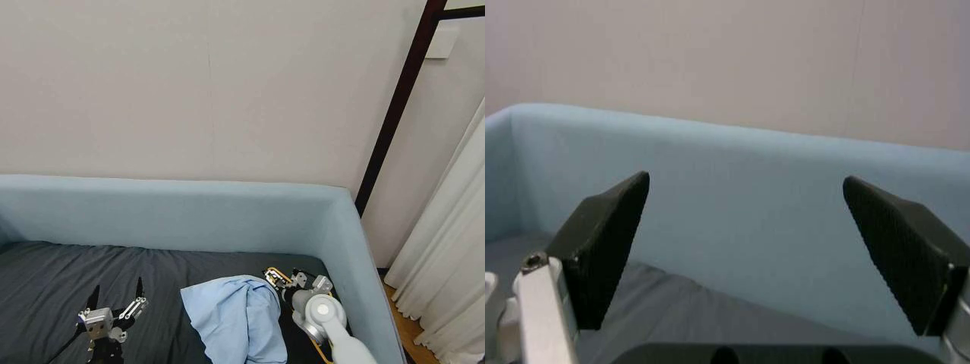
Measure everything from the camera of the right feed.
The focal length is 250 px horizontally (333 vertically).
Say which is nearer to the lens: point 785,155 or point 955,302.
point 955,302
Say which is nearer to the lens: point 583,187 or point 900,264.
point 900,264
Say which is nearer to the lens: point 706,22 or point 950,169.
point 950,169
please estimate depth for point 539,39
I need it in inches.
23
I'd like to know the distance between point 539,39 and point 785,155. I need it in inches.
25
